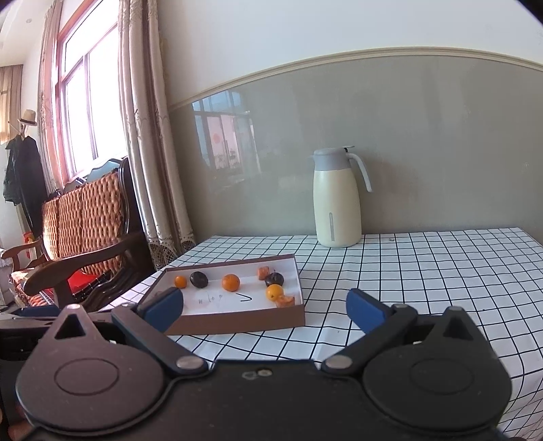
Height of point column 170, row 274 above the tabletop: 3.9 centimeters.
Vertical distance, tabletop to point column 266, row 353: 0.0 centimeters.
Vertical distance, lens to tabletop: 29.7 centimeters.
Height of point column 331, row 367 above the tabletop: 24.6 centimeters.
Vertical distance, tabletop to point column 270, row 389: 24.9 centimeters.
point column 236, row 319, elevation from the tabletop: 3.9 centimeters.
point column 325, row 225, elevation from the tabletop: 6.8 centimeters.
